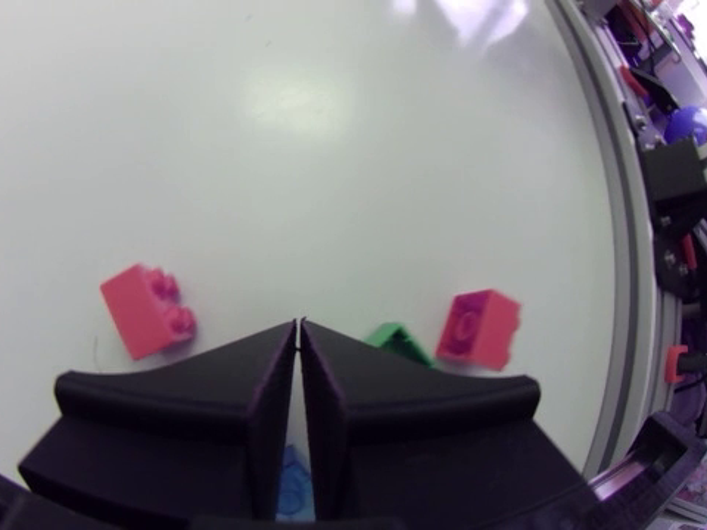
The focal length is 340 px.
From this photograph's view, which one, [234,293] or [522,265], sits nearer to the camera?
[234,293]

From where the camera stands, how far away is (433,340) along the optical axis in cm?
15.5

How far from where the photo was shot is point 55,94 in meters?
0.124

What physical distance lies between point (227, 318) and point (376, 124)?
123 mm

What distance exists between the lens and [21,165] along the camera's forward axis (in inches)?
4.44

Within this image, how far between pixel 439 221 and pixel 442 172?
28 mm

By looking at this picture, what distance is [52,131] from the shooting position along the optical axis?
12.1 centimetres

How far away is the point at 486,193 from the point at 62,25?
328 millimetres

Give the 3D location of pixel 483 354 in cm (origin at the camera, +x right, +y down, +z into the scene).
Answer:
(5.6, 3.8, 13.1)

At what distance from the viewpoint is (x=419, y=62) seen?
0.187m

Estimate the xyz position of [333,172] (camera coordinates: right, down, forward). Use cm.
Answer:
(-0.9, -4.4, 15.7)

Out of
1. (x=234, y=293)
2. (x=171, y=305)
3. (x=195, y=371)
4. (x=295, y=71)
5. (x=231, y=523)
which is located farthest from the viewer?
(x=295, y=71)

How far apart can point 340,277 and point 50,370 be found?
15.0 cm

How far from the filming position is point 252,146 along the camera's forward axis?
0.490 feet

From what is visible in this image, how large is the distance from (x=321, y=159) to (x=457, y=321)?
0.100 m

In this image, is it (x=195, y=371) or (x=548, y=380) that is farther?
(x=548, y=380)

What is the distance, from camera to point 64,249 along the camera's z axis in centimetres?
11.7

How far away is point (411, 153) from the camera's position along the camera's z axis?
17.0 centimetres

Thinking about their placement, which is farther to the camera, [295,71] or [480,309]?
[295,71]

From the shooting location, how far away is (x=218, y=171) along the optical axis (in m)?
0.143

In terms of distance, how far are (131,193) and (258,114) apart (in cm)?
7.6

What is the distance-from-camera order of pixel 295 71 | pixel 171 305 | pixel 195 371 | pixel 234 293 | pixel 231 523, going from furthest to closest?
pixel 295 71 > pixel 234 293 > pixel 171 305 > pixel 195 371 > pixel 231 523

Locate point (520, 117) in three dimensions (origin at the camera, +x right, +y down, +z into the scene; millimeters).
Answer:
(124, -100, 201)
